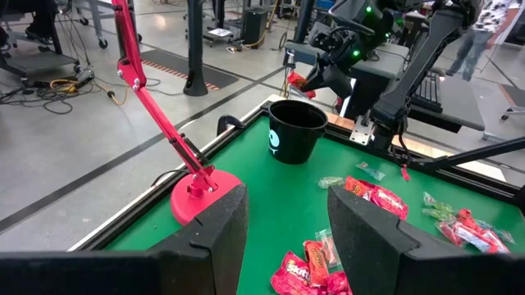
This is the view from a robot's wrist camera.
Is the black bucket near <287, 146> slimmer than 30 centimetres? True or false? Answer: true
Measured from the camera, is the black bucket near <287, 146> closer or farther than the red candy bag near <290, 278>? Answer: farther
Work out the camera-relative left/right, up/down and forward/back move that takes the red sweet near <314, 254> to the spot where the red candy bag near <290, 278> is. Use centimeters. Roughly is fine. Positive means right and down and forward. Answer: [-4, 3, -3]
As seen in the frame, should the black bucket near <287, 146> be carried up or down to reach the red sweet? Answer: down
